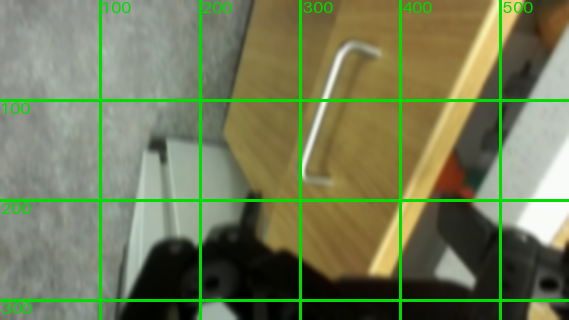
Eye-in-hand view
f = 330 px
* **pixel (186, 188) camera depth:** 72.9 centimeters.
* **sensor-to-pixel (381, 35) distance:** 27.1 centimeters.
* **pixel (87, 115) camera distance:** 88.0 centimeters.
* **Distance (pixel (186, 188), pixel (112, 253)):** 51.9 centimeters.
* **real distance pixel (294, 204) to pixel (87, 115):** 78.1 centimeters.
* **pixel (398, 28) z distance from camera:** 25.4 centimeters.
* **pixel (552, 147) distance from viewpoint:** 17.2 centimeters.
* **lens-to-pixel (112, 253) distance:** 104.7 centimeters.
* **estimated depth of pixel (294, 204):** 34.6 centimeters.
